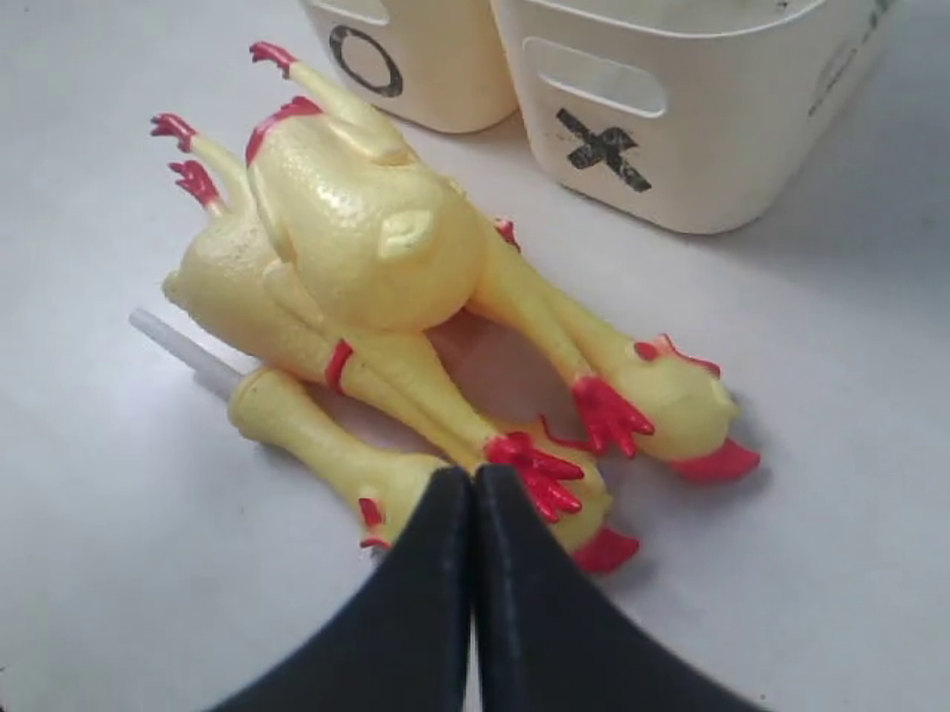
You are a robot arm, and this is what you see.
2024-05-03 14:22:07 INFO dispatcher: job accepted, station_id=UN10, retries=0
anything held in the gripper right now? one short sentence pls No, the dark fingers look closed with nothing visible between them, just in front of the toy pile.
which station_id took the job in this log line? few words station UN10
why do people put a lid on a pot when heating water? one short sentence A lid traps heat and steam, so the water boils faster.
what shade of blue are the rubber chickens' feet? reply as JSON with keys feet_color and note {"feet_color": "red", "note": "the feet are red, not blue"}
I need the approach-axis distance from the fingertips to the heaped yellow rubber chickens at <373, 252>. Report lengths in cm. 17.8 cm
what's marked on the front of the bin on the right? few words a black X
quick check: the heaped yellow rubber chickens at <373, 252> left or right of the tool tip left
